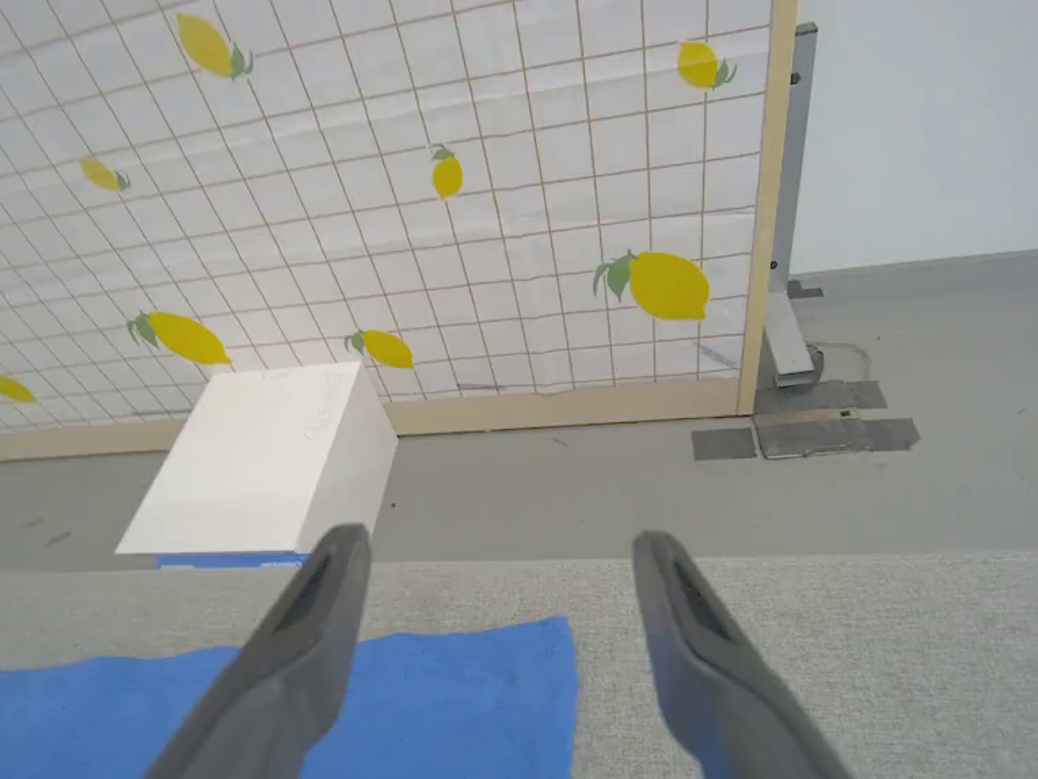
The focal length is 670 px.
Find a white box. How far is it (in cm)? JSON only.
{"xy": [263, 460], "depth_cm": 75.5}
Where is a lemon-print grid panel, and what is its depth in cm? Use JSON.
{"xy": [288, 201], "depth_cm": 67.2}
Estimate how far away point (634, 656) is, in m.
0.284
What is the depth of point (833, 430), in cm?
73.3
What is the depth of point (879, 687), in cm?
25.3
